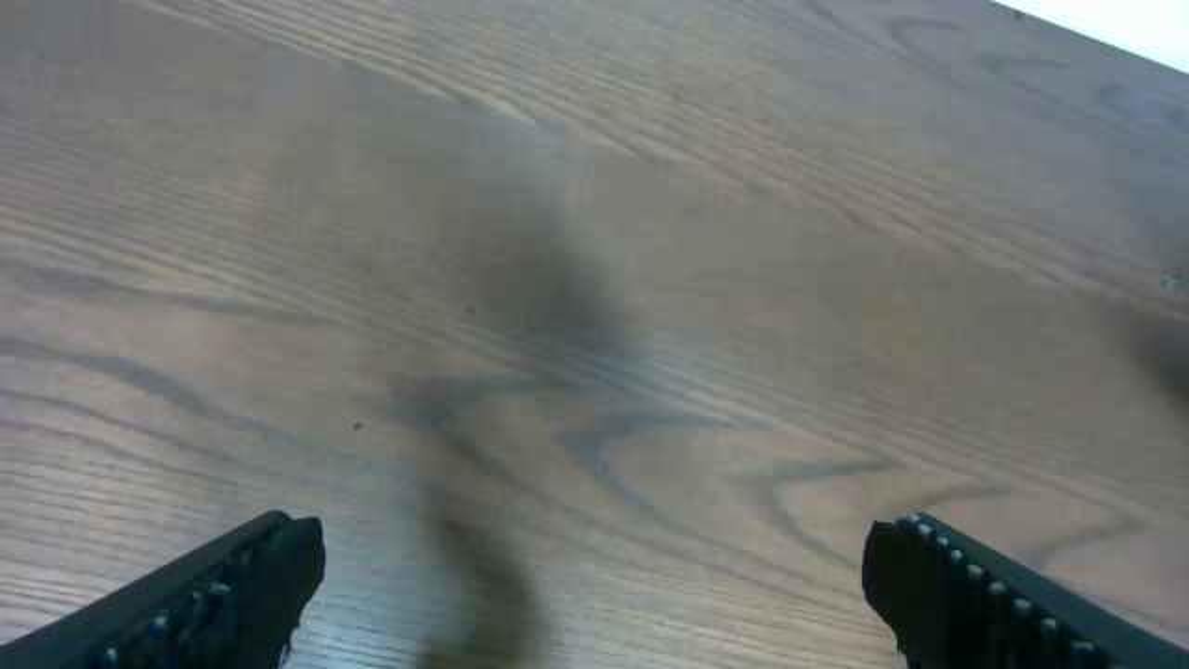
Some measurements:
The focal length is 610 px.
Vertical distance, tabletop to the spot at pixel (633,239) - 0.0 cm
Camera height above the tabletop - 34.1 cm
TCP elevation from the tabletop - 24.2 cm
